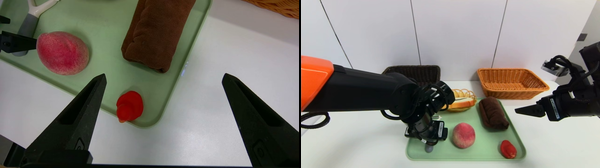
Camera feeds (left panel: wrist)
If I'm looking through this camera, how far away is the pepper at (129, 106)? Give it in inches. The pepper at (129, 106) sits about 9 in away.
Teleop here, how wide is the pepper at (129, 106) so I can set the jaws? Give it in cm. Around 4 cm across.
